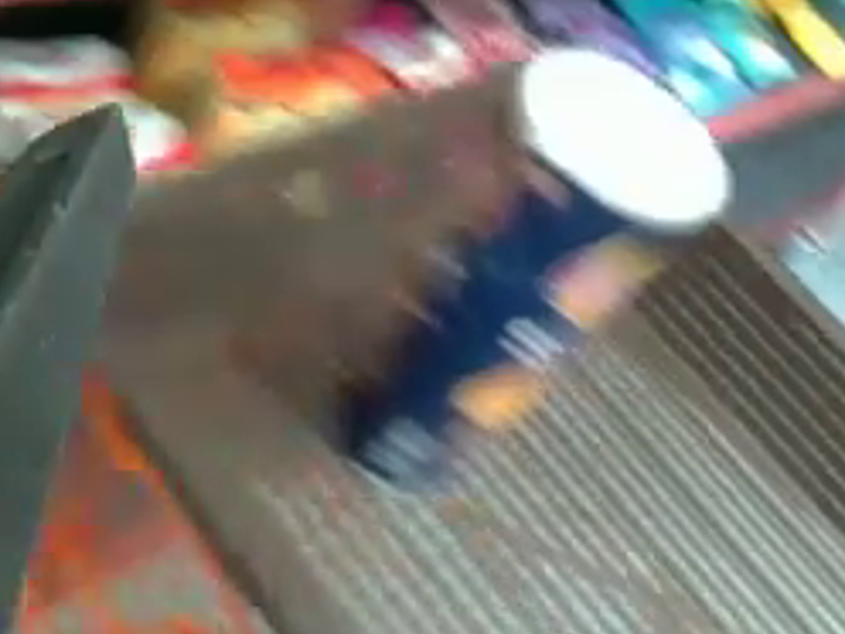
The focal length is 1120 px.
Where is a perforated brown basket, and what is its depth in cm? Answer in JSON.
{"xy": [713, 581], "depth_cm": 54.1}
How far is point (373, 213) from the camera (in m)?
0.54
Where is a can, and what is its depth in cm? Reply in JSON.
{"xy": [632, 178], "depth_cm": 36.9}
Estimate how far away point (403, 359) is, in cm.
44.2
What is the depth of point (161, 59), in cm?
74.4
